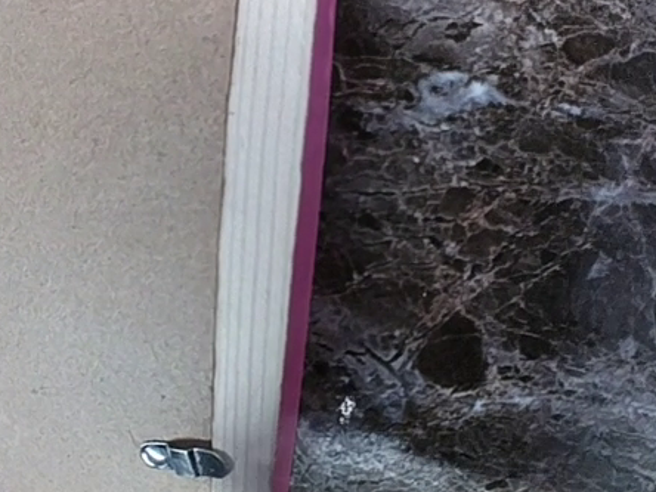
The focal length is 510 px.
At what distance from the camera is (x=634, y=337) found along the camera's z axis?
0.321 ft

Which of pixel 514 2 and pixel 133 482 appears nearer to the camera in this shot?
pixel 514 2

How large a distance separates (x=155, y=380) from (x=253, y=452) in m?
0.029

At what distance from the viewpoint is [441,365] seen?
0.353ft

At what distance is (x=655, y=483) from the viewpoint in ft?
0.335

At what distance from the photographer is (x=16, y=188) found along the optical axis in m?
0.110

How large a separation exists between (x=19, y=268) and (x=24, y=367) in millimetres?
29

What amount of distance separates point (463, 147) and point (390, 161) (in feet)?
0.049

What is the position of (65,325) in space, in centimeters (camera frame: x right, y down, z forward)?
(-6.6, 2.0, 11.5)

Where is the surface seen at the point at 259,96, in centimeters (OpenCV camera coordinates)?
(-1.3, -2.9, 9.4)

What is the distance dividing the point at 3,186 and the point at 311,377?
0.300 ft

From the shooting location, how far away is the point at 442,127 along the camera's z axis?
0.323ft

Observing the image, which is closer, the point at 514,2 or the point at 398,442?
the point at 514,2

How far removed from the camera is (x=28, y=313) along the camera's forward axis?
0.380 ft

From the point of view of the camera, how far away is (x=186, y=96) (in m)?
0.099

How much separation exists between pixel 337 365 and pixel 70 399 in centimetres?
7.3

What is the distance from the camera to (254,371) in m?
0.104

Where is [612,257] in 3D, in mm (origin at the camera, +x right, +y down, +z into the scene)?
(60, 2, 96)

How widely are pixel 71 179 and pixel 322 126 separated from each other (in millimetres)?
60

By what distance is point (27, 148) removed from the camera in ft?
0.354

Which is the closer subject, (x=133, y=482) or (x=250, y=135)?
(x=250, y=135)
